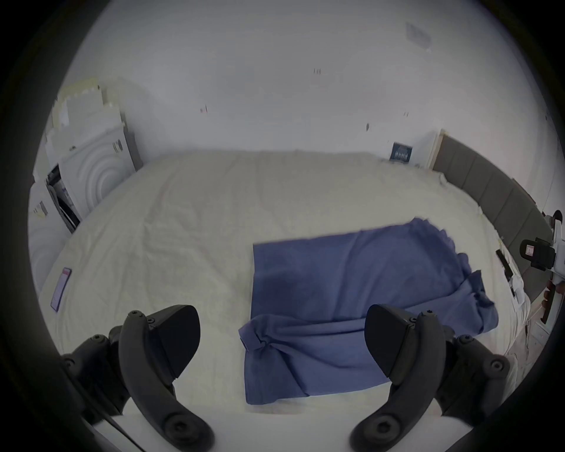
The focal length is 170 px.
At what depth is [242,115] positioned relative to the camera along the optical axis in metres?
0.796

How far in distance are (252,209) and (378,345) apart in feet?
1.355

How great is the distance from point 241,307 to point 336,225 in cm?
28.5

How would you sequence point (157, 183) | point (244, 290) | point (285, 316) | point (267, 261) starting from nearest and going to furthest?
point (285, 316) < point (244, 290) < point (267, 261) < point (157, 183)

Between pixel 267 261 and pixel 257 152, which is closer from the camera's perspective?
pixel 267 261

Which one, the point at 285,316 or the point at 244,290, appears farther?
the point at 244,290

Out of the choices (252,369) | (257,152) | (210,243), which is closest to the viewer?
(252,369)

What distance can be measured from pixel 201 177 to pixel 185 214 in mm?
234

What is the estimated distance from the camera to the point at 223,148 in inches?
36.31

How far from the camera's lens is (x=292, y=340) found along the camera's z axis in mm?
214

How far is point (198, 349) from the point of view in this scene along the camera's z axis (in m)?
0.193

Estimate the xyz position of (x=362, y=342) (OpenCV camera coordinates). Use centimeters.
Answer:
(12.7, 18.6, 20.6)

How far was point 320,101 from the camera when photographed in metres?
0.741

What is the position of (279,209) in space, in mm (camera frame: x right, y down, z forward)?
(-11, -45, 440)

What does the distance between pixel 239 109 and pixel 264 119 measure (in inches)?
6.09

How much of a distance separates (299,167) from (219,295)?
1.862ft

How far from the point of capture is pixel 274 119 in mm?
818

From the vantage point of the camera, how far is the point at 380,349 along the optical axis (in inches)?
2.43

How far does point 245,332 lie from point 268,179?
47.9 centimetres

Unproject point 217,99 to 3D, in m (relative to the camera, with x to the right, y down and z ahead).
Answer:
(-0.375, -0.721, 0.720)

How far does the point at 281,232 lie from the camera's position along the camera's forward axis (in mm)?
378

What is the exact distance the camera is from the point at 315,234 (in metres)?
0.380
